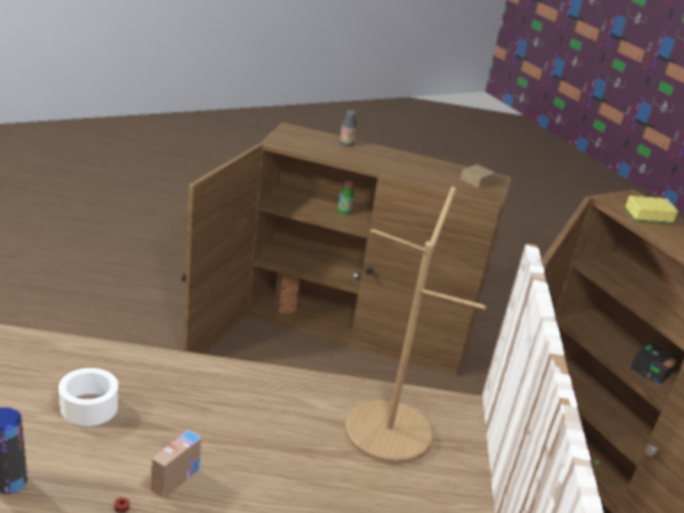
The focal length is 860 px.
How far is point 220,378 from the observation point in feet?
5.219

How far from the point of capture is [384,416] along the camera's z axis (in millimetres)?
1537

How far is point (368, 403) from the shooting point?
5.128ft

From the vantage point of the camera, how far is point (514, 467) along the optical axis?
4.276ft

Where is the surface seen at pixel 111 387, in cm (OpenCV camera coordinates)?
(-39.8, 22.6, 147.6)

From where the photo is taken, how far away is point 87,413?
1.423 m

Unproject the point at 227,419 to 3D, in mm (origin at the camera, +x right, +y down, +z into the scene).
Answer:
(-201, 285, 1496)

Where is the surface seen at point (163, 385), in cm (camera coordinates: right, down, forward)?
(-32.3, 23.5, 155.2)

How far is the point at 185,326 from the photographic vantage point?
285.5cm

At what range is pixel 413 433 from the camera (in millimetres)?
1505

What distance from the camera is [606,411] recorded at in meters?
2.408

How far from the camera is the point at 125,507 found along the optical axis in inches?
50.24
